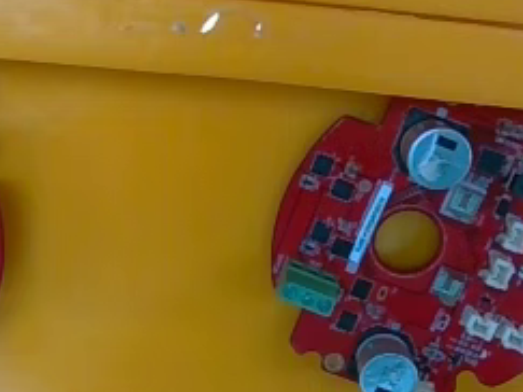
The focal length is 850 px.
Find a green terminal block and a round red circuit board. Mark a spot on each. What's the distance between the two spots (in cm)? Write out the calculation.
Green terminal block: at (300, 287), depth ≈ 23.1 cm
Round red circuit board: at (513, 259), depth ≈ 23.6 cm
Gap across the image ≈ 6.1 cm
Depth gap = 23.6 − 23.1 = 0.5 cm
Distance = √(gap across the image² + depth gap²) = √(6.1² + 0.5²) = 6.1 cm
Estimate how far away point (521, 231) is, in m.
0.23
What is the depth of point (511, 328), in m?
0.24
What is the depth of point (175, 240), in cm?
24.3
